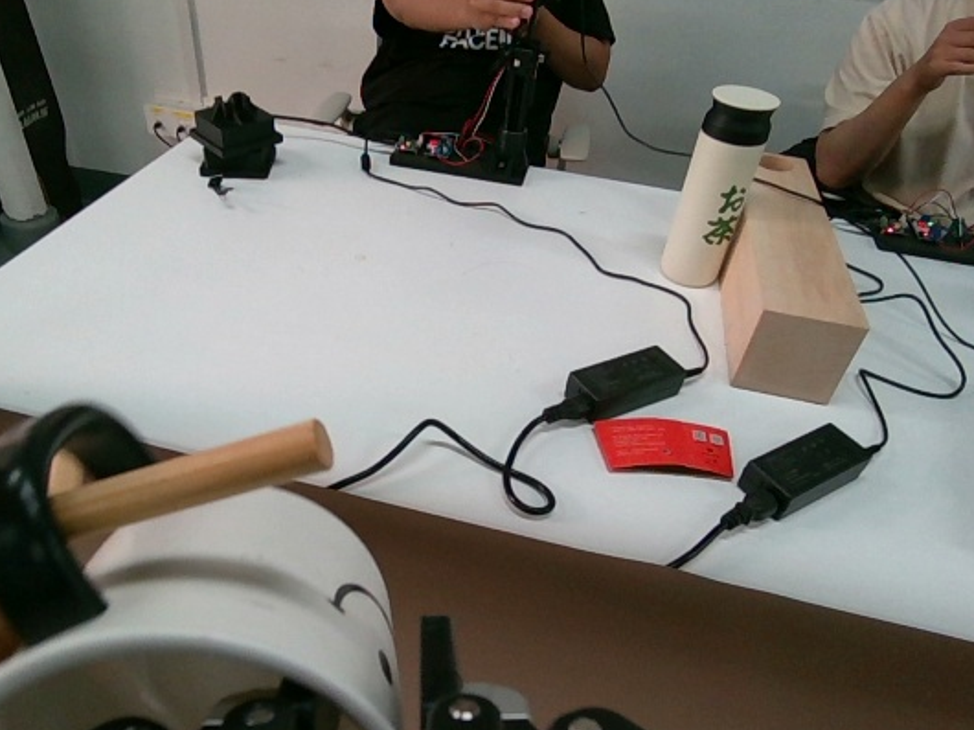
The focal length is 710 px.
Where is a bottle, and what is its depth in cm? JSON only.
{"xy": [719, 192], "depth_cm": 76.7}
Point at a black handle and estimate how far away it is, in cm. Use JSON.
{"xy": [24, 528], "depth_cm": 12.1}
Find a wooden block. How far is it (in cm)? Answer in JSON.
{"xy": [791, 300], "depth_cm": 65.8}
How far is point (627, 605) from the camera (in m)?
0.491
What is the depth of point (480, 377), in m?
0.681
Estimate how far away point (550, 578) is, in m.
0.506
